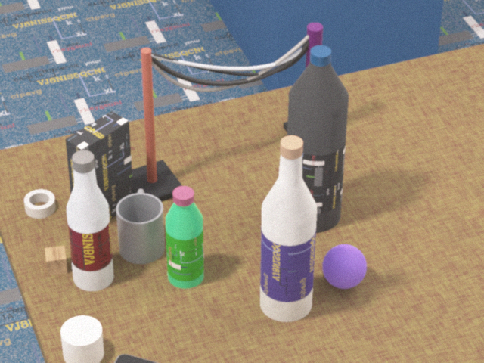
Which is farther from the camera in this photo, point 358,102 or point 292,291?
point 358,102

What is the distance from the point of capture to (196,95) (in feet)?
11.44

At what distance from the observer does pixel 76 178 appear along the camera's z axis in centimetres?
194.9

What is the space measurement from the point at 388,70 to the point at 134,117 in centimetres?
106.3

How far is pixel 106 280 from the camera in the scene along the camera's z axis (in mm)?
2062

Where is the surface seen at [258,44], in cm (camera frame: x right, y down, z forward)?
(4.1, -34.1, 348.8)

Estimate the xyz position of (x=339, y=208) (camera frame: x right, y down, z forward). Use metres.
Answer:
(0.150, 0.042, 2.162)

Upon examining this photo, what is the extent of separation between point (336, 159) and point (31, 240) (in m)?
0.48

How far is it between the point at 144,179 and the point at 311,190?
293 millimetres

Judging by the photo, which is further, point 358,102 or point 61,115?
point 61,115

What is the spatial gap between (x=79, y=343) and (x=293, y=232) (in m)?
0.33

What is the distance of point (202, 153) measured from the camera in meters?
2.31

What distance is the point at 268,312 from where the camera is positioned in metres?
2.02

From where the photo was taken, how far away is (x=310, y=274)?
198.1 cm

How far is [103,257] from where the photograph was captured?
203.1 centimetres

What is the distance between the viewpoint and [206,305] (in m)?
2.04

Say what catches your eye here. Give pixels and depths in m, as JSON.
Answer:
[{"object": "cube", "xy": [56, 260], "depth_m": 2.072}]
